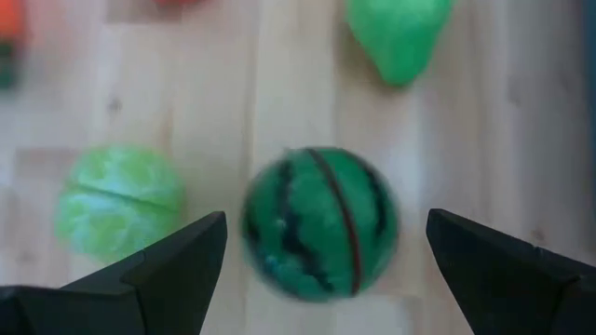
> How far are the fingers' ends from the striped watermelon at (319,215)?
1.5 cm, roughly.
